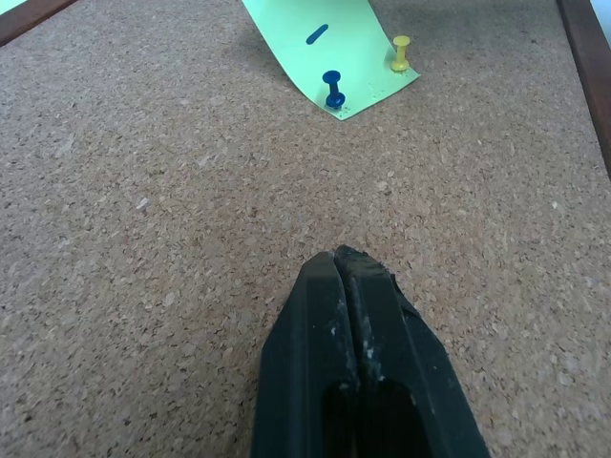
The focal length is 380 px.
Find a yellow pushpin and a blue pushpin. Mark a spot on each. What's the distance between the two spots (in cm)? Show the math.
Yellow pushpin: at (401, 52), depth ~ 16.6 cm
Blue pushpin: at (334, 90), depth ~ 14.3 cm
Offset across the image ~ 4.1 cm
Depth offset = 16.6 - 14.3 = 2.3 cm
Straight-line distance = sqrt(offset across the image**2 + depth offset**2) = sqrt(4.1**2 + 2.3**2) = 4.7 cm
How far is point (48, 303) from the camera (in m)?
0.10
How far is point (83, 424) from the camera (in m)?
0.08
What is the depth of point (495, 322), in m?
0.10
